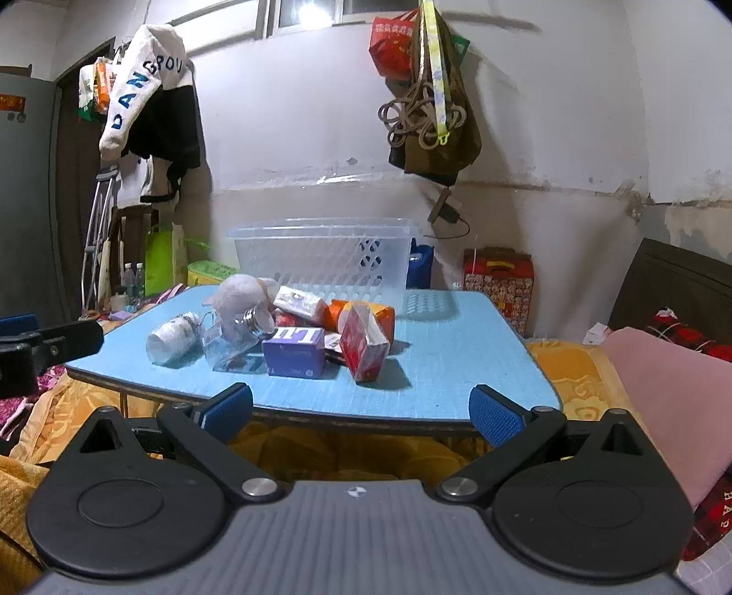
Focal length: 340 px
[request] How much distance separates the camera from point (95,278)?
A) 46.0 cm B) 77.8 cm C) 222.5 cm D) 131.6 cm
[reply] D
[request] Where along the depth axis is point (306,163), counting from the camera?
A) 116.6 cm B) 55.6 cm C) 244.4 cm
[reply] A
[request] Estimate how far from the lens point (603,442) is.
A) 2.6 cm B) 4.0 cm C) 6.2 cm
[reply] C
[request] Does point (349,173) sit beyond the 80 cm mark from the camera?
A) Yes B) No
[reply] A
